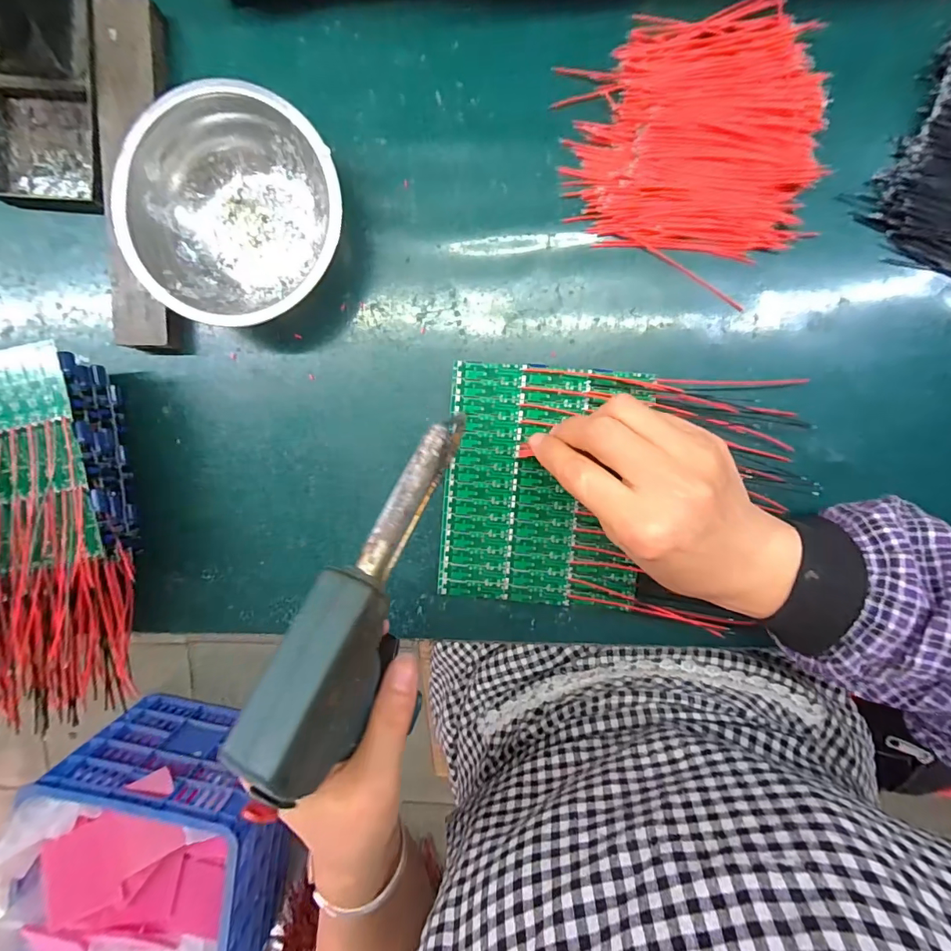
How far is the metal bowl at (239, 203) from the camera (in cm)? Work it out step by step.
Edges: (221, 77), (223, 328)
True span ≈ 15.1 cm
Span in the image = √((223 − 221)² + (328 − 77)²) = 251 px
Focal length ≈ 460 px
Distance from the camera = focal length × true span ÷ span in the image = 460 × 15.1 ÷ 251 = 27.7 cm
